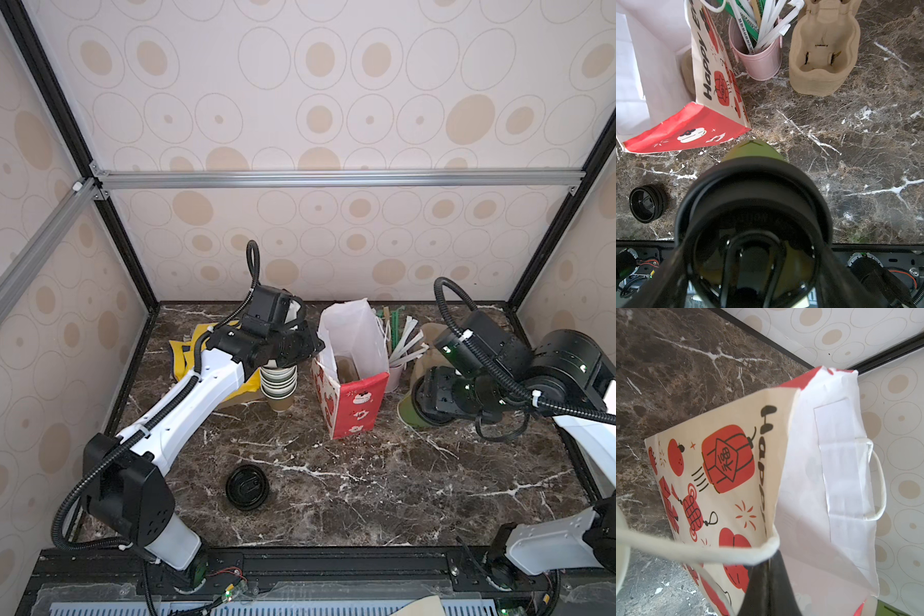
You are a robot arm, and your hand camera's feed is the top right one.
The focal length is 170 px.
range offset point (850, 159) behind point (777, 22): 0.099 m
extra camera distance point (853, 164) compared to the brown pulp cup tray at (823, 53): 0.071 m
Euclidean distance the brown pulp cup tray at (823, 53) to point (671, 131): 0.296 m
closest to lens, point (734, 45) or point (640, 250): Point (734, 45)
point (814, 84) distance from viewpoint: 0.311 m
point (671, 131) distance to camera: 0.186 m
